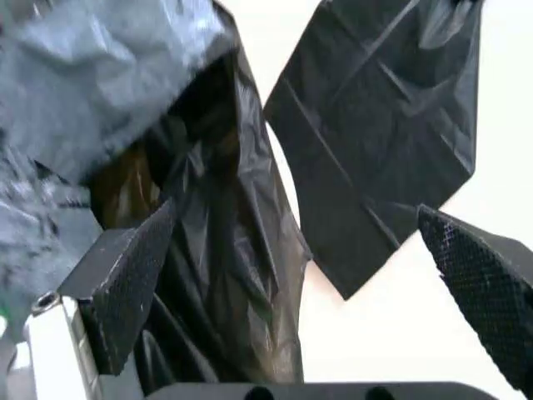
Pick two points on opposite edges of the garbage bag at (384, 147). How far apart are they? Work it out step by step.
Real size: about 29.2 cm
Edge pixels: (281, 143), (475, 152)
Apparent size = sqrt((475 - 281)^2 + (152 - 143)^2) = 194 px
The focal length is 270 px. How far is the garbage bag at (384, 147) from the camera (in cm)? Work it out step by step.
Depth = focal length * real size / apparent size = 270 * 29.2 / 194 = 40.6 cm
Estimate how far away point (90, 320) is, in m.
0.070
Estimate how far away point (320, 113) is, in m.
0.456
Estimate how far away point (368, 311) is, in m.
0.480
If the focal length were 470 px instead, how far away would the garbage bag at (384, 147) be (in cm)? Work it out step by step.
Depth = focal length * real size / apparent size = 470 * 29.2 / 194 = 70.7 cm
